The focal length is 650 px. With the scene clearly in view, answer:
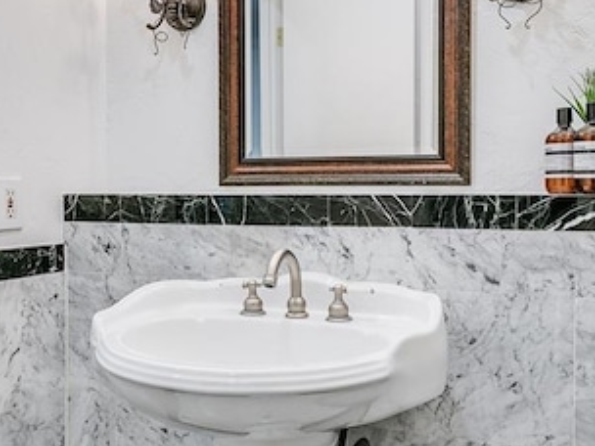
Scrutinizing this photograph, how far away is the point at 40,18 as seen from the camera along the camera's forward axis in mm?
1597

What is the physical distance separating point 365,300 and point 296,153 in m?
0.41

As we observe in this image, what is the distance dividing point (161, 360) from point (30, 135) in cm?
84

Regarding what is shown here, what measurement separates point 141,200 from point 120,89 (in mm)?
348

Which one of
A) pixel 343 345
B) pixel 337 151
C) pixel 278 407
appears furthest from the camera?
pixel 337 151

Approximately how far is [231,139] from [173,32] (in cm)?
35

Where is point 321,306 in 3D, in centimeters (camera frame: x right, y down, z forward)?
(5, 19, 147)

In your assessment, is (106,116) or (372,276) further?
(106,116)

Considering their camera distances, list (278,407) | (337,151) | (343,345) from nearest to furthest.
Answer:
(278,407) < (343,345) < (337,151)

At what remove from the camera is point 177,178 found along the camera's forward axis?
5.64 ft

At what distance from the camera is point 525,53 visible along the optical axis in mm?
1429

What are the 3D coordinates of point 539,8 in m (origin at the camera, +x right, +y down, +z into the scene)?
(0.51, -0.46, 1.41)

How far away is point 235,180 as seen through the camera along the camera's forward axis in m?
1.65

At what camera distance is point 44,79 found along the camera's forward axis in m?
1.61

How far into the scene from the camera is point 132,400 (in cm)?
107

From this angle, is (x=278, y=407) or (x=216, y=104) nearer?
(x=278, y=407)

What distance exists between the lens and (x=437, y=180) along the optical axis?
58.4 inches

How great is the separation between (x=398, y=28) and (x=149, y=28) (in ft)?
2.19

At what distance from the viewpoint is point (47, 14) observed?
1622 millimetres

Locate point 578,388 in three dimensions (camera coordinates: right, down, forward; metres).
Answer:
(0.56, 0.33, 1.35)

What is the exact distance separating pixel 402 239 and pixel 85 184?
887mm

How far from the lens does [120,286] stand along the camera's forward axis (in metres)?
1.68
